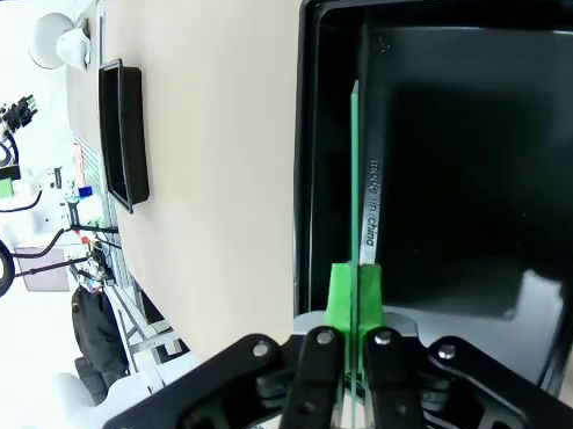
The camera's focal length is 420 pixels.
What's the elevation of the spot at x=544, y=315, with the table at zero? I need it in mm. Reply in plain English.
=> The spot at x=544, y=315 is 0 millimetres above the table.
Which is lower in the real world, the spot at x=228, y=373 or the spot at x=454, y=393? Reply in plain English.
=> Of the spot at x=228, y=373 and the spot at x=454, y=393, the spot at x=454, y=393 is lower.
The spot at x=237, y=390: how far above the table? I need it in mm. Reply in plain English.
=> The spot at x=237, y=390 is 114 millimetres above the table.
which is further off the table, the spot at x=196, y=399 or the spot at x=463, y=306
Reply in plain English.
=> The one that's higher is the spot at x=196, y=399.
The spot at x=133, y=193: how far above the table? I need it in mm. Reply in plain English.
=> Measured up from the table, the spot at x=133, y=193 is at 27 millimetres.
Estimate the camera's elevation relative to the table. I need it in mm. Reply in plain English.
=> The camera is 147 millimetres above the table.
